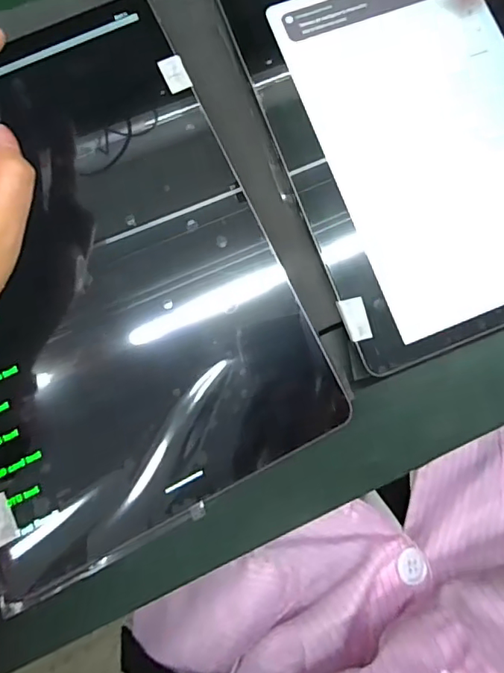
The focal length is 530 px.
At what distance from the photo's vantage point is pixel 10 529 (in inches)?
10.23

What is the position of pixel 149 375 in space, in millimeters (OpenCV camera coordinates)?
(-47, 15, 260)

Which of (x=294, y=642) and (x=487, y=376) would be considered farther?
(x=294, y=642)

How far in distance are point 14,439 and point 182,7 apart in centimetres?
23.8

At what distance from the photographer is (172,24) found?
0.873 feet

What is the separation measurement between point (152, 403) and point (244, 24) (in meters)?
0.20

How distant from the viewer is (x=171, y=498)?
10.20 inches

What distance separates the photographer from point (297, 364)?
0.26m

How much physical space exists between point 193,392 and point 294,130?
0.463 feet

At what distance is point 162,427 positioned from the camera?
26.0 centimetres

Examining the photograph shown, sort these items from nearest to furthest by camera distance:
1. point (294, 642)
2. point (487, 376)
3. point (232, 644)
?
1. point (487, 376)
2. point (294, 642)
3. point (232, 644)

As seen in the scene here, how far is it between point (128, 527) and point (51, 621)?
0.08 metres

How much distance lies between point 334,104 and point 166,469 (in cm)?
19.8

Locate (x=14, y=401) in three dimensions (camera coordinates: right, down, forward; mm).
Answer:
(-109, 26, 263)

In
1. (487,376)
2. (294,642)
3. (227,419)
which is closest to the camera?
(227,419)

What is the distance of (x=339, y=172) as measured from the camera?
261 millimetres

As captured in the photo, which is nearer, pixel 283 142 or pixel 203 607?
pixel 283 142

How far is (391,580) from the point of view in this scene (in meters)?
0.35

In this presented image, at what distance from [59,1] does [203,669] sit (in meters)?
0.43

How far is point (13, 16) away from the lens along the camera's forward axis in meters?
0.27

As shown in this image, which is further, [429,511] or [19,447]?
[429,511]

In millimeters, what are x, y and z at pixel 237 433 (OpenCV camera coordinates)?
(-6, 41, 261)

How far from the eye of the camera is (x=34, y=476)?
26.2 centimetres
